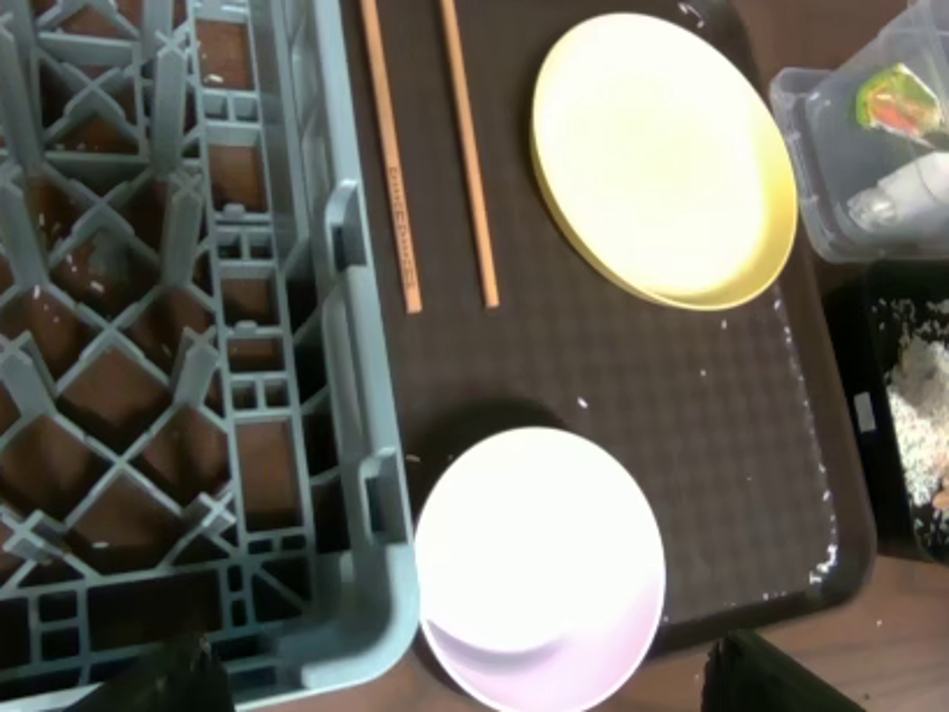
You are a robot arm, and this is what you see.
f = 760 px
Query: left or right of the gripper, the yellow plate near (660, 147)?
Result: right
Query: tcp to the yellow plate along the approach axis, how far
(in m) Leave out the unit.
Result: 0.397
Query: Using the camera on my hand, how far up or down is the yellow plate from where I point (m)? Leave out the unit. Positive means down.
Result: -0.014
